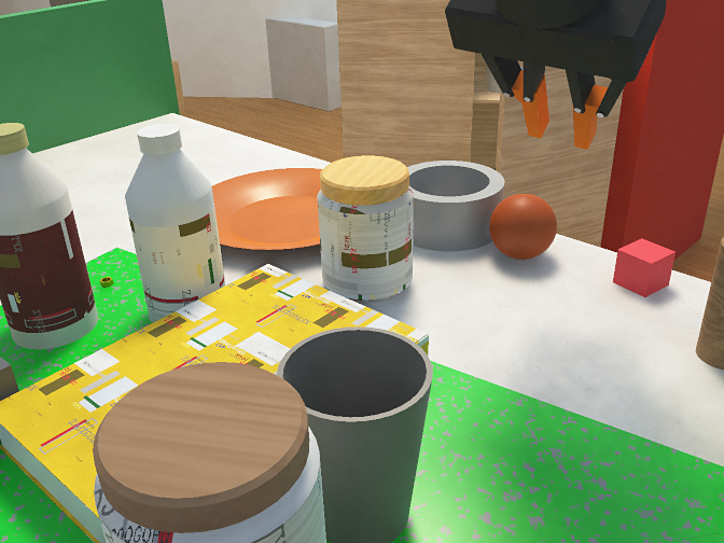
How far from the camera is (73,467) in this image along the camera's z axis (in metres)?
0.392

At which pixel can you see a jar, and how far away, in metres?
(209, 460), 0.236 metres

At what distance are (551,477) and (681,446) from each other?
3.35 inches

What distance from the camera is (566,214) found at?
1410mm

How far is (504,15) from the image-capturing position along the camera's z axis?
42.0cm

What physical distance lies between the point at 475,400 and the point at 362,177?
18.9 centimetres

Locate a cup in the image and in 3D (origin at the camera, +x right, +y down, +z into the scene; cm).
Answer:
(366, 445), at (0.2, 7.9, 33.2)

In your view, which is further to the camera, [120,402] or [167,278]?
[167,278]

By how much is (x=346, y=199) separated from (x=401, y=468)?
24.8cm

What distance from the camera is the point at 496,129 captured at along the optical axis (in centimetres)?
168.5

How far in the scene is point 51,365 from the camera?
20.74 inches

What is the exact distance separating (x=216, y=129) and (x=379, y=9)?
1.658 feet

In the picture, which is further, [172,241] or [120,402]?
[172,241]

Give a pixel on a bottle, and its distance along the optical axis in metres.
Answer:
(172,224), 0.517 metres

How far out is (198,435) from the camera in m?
0.247

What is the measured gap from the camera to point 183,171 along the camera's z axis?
1.700 ft

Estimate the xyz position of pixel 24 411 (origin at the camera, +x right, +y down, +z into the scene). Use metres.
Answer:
(-0.204, 0.084, 0.434)

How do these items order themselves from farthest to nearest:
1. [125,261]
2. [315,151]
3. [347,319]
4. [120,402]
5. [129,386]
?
[315,151] → [125,261] → [347,319] → [129,386] → [120,402]

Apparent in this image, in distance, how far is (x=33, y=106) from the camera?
920mm

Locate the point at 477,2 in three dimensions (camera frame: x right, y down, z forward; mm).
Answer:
(68, -159, 436)
